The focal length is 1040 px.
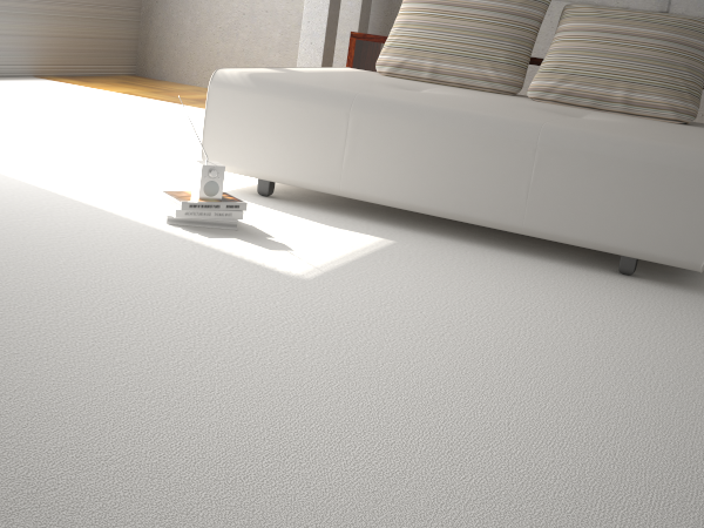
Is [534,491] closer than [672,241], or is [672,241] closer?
[534,491]

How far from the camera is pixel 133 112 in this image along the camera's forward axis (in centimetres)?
672

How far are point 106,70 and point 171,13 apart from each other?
0.77m

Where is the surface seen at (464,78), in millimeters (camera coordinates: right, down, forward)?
(569, -947, 5273)

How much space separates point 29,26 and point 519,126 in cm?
512

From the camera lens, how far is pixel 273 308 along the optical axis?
2934mm

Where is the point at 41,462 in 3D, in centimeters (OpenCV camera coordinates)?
(-55, 35, 183)

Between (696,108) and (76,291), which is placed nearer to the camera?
(76,291)

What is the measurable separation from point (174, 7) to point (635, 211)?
611cm

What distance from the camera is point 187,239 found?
11.7 feet

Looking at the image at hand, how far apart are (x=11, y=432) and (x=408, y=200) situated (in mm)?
2458

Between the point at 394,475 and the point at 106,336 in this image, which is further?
the point at 106,336

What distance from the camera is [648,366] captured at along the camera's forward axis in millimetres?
2893

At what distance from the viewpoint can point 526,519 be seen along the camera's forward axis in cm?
190

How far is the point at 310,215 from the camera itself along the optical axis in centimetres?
426

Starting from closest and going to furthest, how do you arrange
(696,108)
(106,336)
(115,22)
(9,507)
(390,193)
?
(9,507)
(106,336)
(390,193)
(696,108)
(115,22)

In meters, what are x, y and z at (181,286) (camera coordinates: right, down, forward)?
(-0.50, 0.07, 3.01)

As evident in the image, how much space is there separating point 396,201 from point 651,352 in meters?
1.44

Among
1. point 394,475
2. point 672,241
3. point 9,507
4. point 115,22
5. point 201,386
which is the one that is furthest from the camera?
point 115,22

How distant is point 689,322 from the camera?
3425 mm

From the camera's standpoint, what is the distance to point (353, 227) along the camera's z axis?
13.6 feet

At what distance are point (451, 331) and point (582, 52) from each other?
8.41 ft

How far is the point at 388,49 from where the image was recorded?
5.45 m
